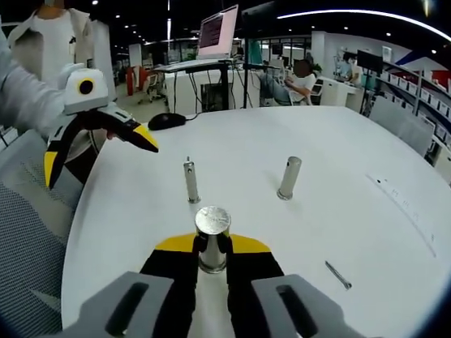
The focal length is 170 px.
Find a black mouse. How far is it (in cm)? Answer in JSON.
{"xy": [164, 120], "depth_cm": 45.9}
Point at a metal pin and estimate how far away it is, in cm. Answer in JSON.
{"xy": [189, 168], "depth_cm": 20.8}
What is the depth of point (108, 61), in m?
3.44
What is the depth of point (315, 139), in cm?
39.2
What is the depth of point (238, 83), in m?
1.84
